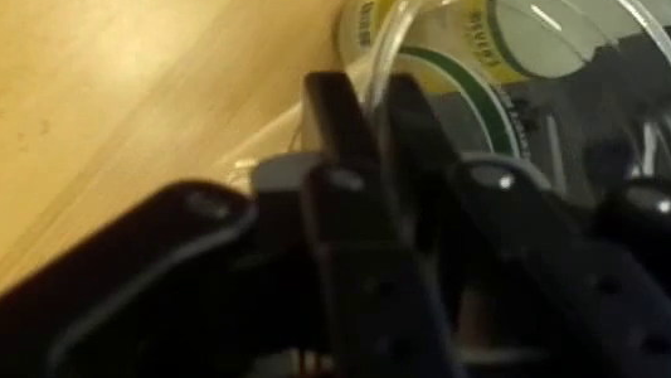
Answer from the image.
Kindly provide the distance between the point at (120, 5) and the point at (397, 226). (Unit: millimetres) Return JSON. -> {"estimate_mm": 351}
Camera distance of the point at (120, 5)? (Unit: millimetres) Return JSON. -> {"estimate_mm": 437}
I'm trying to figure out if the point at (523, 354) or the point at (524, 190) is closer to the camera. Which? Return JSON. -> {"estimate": "point at (523, 354)"}
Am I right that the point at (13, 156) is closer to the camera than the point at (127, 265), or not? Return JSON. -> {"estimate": false}
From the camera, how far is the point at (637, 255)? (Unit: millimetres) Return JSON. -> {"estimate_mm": 124}
